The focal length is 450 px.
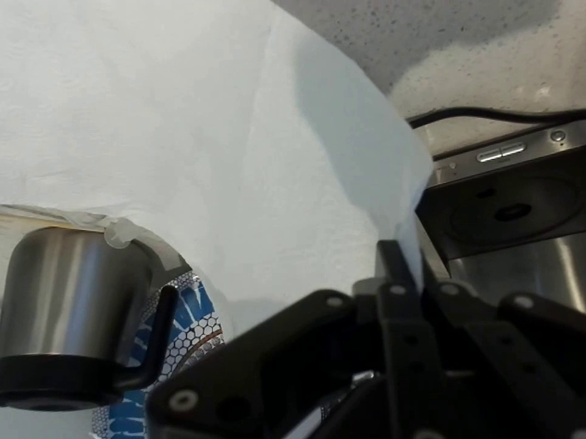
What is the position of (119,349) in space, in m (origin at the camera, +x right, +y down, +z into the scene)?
(-0.193, 0.145, 0.510)

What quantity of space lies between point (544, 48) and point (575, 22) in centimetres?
2.4

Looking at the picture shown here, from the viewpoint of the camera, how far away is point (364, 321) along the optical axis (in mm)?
122

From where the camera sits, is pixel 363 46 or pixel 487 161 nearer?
pixel 363 46

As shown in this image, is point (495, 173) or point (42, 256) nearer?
point (495, 173)

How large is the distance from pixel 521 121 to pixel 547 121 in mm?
23

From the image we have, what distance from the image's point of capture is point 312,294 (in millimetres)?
123

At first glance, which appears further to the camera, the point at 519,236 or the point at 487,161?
the point at 519,236

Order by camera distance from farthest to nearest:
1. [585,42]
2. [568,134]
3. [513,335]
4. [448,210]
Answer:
1. [448,210]
2. [568,134]
3. [585,42]
4. [513,335]

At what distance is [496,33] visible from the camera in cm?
30.4

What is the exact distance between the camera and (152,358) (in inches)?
20.48

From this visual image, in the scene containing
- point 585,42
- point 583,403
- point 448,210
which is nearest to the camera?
point 583,403

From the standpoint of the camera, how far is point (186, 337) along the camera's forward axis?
1.881 ft

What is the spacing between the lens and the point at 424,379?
3.26 inches

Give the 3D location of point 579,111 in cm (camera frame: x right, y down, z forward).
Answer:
(24.2, -9.1, 36.8)

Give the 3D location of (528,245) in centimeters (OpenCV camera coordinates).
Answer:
(26.3, 2.9, 49.0)

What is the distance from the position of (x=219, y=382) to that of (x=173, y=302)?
0.499 m

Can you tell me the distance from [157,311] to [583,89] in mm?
497

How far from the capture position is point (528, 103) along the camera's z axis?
1.192 ft

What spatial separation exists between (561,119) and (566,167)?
43mm

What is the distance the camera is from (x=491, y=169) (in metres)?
0.387

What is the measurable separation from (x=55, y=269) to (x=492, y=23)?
468 mm

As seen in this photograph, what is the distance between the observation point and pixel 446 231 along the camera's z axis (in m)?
0.472
